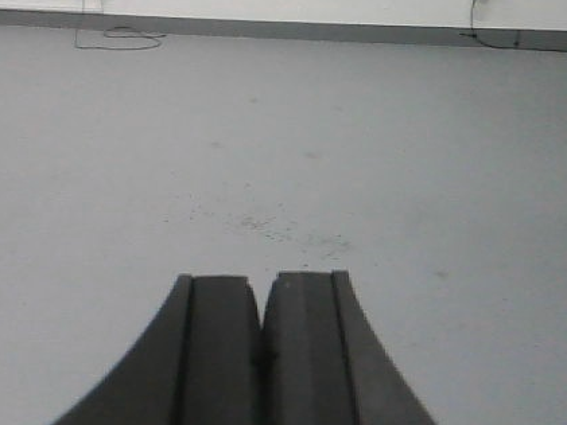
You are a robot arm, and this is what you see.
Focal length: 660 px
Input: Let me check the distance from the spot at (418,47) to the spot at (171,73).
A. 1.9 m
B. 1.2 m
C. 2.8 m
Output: B.
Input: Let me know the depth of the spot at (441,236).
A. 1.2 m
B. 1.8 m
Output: B.
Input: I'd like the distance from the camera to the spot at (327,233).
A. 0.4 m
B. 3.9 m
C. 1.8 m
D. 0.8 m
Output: C.
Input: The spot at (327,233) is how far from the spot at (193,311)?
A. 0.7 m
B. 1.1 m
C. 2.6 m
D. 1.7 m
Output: D.
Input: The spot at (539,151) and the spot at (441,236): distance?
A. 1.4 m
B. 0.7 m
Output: B.
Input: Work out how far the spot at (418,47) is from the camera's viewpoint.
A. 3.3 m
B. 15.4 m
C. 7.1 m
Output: A.
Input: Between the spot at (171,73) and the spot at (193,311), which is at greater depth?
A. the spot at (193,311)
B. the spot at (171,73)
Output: B.
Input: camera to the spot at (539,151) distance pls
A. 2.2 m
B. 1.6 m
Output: A.
